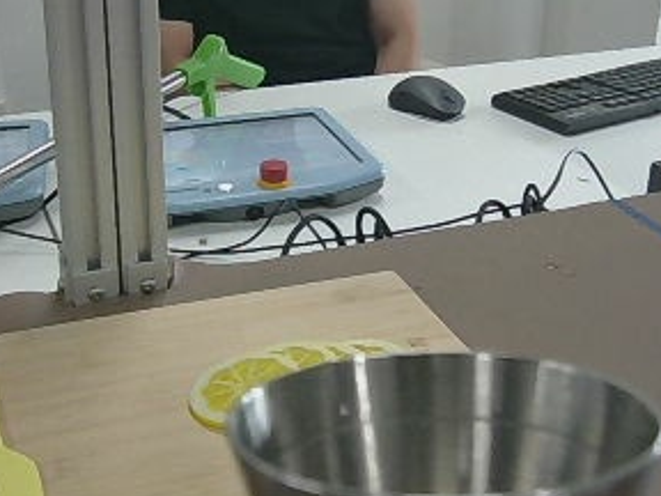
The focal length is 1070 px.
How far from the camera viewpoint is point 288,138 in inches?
46.50

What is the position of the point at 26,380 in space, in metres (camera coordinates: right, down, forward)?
(-0.160, 0.070, 0.570)

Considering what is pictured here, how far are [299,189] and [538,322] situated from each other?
1.409 ft

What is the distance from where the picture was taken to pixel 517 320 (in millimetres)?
675

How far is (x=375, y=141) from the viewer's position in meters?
1.262

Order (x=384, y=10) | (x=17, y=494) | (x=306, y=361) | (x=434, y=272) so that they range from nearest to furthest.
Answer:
(x=17, y=494), (x=306, y=361), (x=434, y=272), (x=384, y=10)

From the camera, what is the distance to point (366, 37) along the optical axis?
1.806 metres

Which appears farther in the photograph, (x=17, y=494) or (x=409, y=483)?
(x=17, y=494)

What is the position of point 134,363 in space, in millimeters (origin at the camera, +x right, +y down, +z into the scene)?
(-107, 63, 588)

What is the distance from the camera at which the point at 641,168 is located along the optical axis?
120.3 centimetres

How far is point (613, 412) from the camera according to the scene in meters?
0.132

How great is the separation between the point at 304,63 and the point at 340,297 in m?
1.148

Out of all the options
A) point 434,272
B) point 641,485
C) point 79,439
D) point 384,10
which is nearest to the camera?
point 641,485

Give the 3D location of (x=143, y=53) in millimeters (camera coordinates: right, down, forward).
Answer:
(-108, -113, 620)

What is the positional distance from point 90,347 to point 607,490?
0.525 meters

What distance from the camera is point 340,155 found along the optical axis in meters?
1.141

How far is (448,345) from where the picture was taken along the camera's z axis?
2.016ft

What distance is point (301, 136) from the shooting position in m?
1.189

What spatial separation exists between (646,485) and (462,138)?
1.182 m

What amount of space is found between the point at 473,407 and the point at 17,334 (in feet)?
1.667

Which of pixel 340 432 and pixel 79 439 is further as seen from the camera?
pixel 79 439

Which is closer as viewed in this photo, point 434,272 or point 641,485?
point 641,485

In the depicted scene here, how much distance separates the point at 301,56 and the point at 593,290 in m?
1.120
